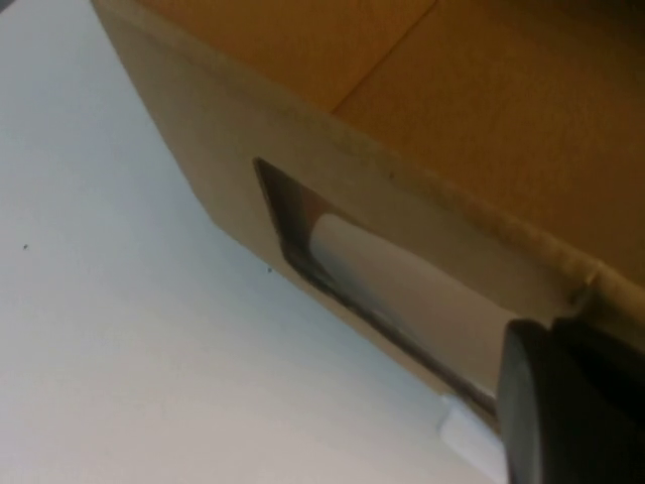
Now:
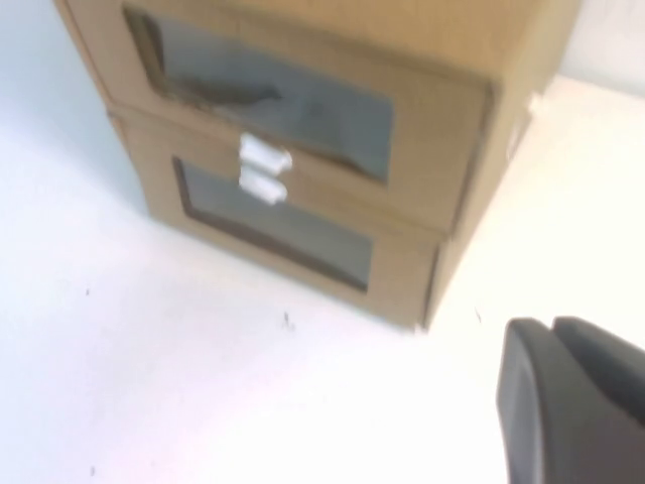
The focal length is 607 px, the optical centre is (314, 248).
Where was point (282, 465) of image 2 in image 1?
out of view
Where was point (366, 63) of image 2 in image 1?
out of view
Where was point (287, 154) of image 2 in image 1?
out of view
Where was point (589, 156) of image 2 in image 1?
out of view
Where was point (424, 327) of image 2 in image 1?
out of view
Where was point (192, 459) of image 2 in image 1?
out of view
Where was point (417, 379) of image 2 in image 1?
out of view
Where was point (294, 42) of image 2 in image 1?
out of view
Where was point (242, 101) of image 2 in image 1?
out of view
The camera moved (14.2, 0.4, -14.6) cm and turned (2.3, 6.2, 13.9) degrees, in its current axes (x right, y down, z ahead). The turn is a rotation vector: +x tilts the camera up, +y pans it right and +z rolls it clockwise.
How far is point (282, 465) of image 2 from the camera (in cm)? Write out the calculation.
Same point in image 1: out of view, so can't triangulate
Depth by eye ≈ 46.9 cm
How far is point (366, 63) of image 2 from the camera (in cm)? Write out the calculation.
Same point in image 1: out of view, so can't triangulate
Depth by eye ≈ 30.5 cm
